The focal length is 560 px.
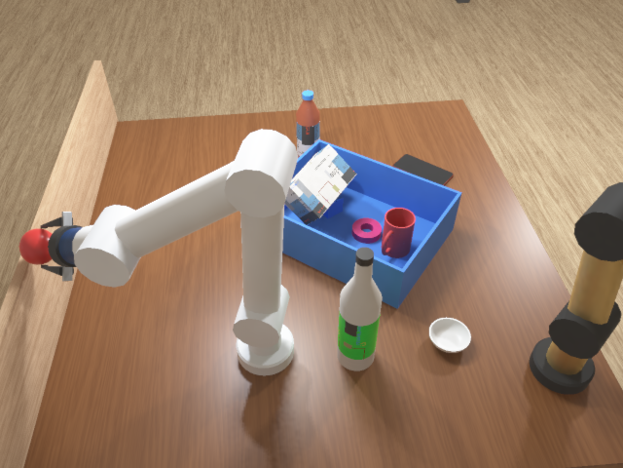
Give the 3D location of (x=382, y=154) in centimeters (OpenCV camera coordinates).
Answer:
(20.5, -23.1, 164.3)

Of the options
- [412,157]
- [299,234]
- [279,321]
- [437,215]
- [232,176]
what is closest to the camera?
[232,176]

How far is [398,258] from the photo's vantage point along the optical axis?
1342 mm

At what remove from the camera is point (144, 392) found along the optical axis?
3.580ft

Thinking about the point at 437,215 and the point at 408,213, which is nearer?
the point at 408,213

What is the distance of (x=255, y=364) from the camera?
109.8cm

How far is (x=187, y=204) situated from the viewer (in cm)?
81.9

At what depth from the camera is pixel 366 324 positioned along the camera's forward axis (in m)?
1.021

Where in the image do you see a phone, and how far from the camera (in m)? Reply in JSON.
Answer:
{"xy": [423, 170], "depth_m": 1.576}

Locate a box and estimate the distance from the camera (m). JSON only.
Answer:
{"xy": [318, 184], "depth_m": 1.293}

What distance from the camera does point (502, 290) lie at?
1.278 meters

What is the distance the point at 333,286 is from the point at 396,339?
19.4 cm

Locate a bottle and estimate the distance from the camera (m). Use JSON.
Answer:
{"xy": [359, 315], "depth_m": 1.001}

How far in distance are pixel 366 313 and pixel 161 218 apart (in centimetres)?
39.8

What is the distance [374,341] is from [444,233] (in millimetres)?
389

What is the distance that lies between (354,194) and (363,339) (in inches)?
21.62

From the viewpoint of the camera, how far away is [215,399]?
108.2 cm

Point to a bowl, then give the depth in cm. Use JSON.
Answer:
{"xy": [450, 334], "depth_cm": 118.6}

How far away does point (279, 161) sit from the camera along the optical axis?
0.793 meters

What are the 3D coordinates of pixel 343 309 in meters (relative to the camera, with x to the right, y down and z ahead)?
(0.057, 0.137, 1.019)

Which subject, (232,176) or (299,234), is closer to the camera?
(232,176)
